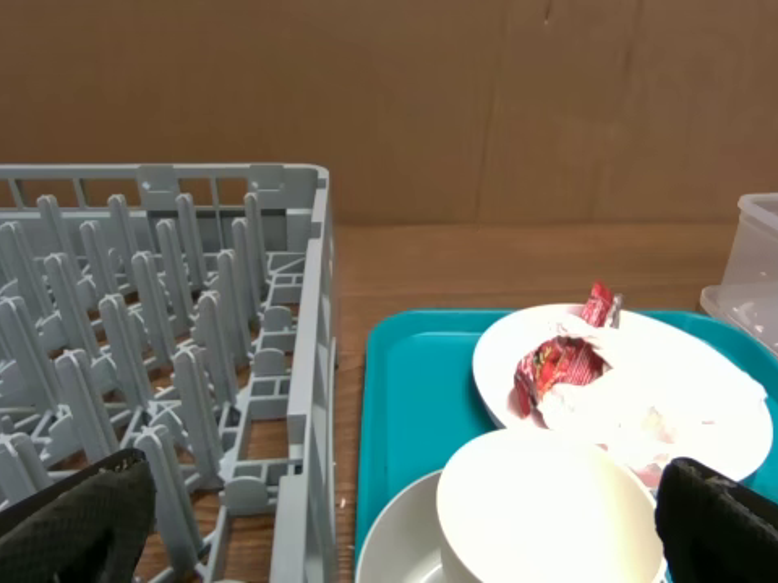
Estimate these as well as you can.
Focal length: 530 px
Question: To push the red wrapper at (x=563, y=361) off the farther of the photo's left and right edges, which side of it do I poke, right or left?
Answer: right

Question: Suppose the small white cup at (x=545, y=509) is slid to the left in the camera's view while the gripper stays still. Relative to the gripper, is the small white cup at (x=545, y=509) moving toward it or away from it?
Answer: toward it

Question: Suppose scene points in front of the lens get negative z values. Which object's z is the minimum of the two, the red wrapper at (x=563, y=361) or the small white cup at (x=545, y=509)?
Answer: the red wrapper

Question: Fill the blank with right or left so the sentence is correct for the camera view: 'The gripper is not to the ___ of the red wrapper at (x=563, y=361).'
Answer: right

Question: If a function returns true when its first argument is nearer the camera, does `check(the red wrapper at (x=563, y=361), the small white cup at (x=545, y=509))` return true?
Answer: no

